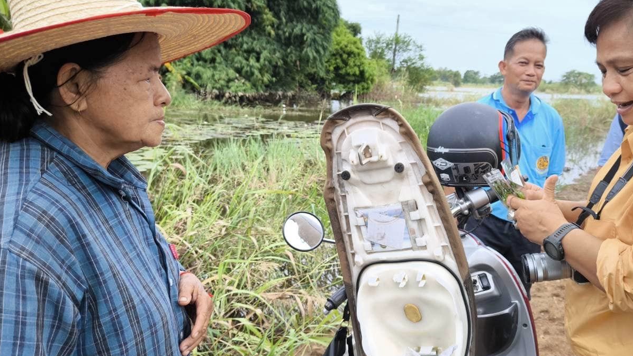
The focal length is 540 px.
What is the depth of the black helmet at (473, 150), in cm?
174.6
